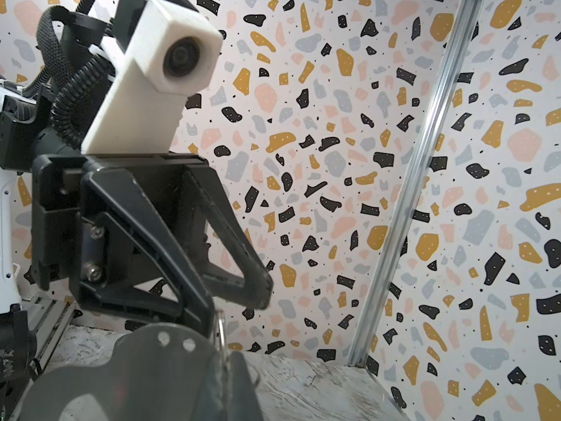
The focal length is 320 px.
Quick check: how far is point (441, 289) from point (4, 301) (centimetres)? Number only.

79.9

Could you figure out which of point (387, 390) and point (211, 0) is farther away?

point (387, 390)

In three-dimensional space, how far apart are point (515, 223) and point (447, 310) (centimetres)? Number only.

20.9

